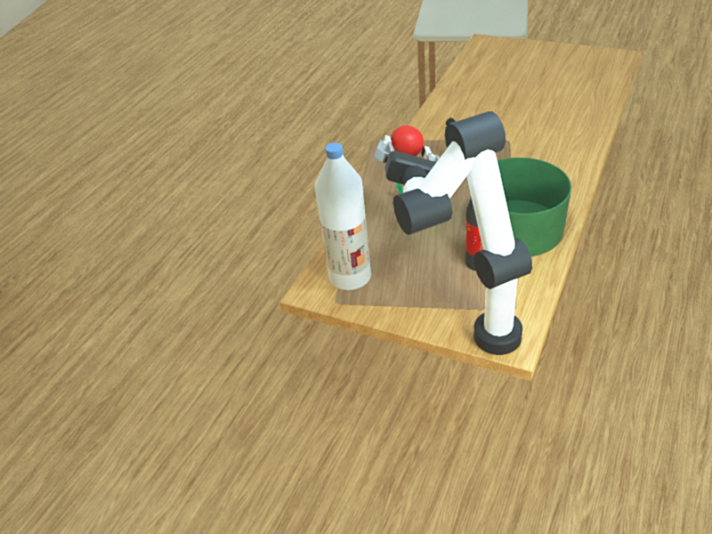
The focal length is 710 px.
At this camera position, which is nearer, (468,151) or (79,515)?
(468,151)

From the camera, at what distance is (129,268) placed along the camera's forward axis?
2591mm

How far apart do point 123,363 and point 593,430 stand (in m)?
1.427

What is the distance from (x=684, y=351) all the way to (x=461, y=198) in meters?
0.953

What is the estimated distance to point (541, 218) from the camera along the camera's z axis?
1391mm

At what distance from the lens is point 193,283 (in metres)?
2.499

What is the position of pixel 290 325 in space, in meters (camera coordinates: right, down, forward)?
(-0.213, 0.190, 2.306)

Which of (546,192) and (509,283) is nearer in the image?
(509,283)

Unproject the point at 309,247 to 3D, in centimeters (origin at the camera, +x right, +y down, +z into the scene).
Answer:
(-17.1, -7.0, 258.9)

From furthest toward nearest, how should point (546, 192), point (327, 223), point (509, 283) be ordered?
point (546, 192) → point (327, 223) → point (509, 283)

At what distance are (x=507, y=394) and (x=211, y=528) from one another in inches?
34.91

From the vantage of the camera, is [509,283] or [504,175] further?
[504,175]

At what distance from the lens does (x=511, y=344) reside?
125.5 centimetres

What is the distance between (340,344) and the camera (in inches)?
87.54

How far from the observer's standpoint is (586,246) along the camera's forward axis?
246.2cm

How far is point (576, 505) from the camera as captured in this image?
1759 millimetres

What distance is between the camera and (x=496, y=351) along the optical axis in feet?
4.146

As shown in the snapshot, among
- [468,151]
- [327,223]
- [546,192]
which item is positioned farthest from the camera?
[546,192]

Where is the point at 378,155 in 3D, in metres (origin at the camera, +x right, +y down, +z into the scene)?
(0.042, -0.205, 1.297)

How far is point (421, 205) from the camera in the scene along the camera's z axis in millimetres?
1094

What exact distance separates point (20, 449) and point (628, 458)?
168.9cm

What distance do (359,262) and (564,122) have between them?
0.778 meters

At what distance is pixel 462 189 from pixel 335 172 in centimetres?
47.9
